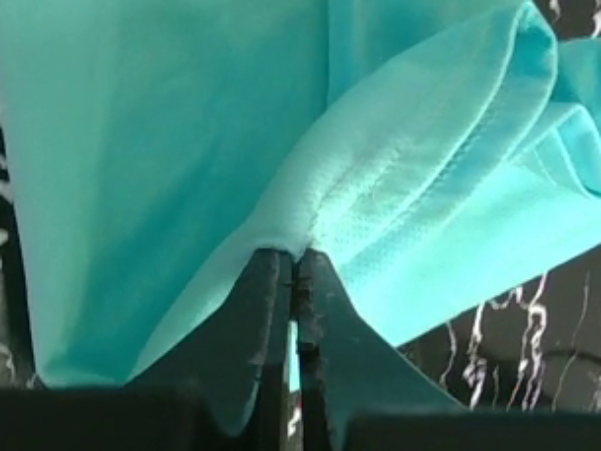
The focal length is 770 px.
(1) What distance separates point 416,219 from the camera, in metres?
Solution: 0.177 m or so.
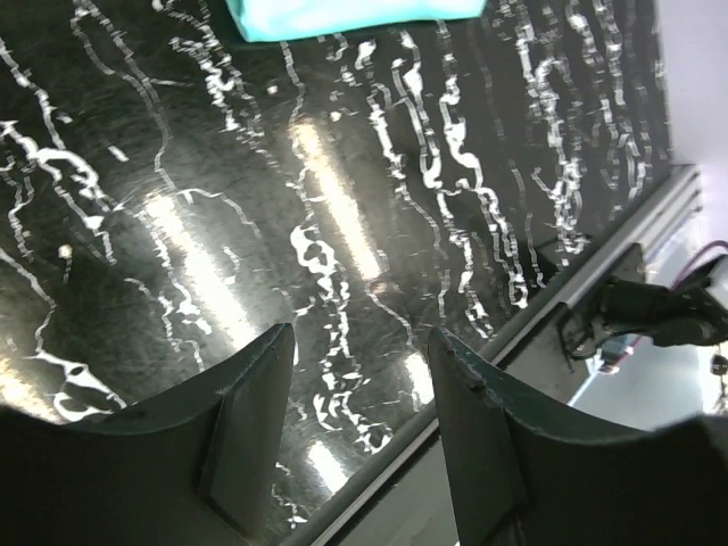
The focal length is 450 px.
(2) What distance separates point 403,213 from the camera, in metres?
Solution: 0.359 m or so.
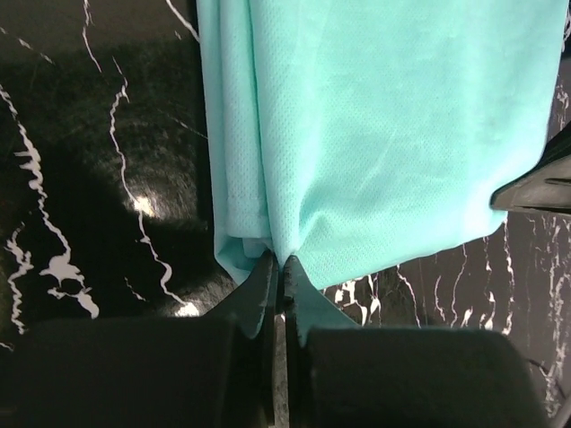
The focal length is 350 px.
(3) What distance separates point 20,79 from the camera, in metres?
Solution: 0.107 m or so.
